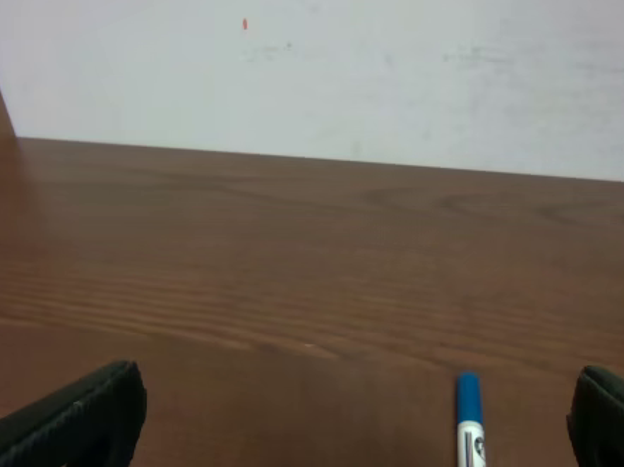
sideways move needed to align with the blue marker? Roughly is fine. -> Right by 3in
How much up-down offset separates the blue marker from the TCP's approach line in the tool frame? Roughly is fine. -> Down by 6in
So how far away from us is the blue marker in this picture? Roughly is fine. -> 10in
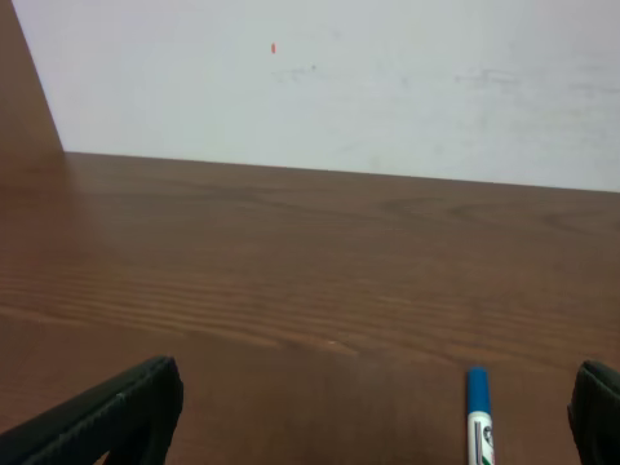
sideways move needed to align with the blue marker? Roughly is fine. -> Right by 3in
How much up-down offset separates the blue marker from the TCP's approach line in the tool frame? Roughly is fine. -> Down by 6in
So how far away from us is the blue marker in this picture? Roughly is fine. -> 10in
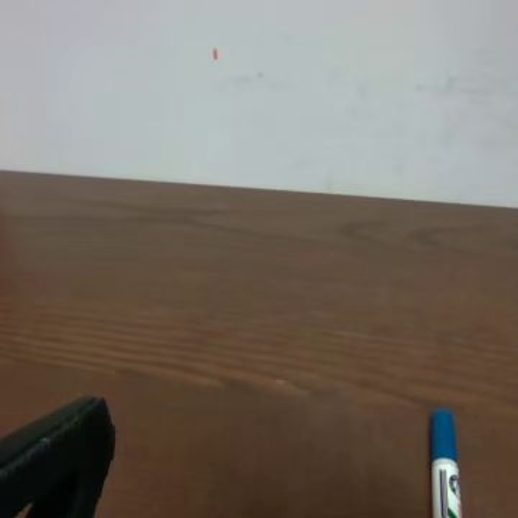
sideways move needed to align with the blue marker? Roughly is fine. -> Right by 3in
How much up-down offset separates the blue marker from the TCP's approach line in the tool frame? Roughly is fine. -> Down by 6in
So how far away from us is the blue marker in this picture? Roughly is fine. -> 10in
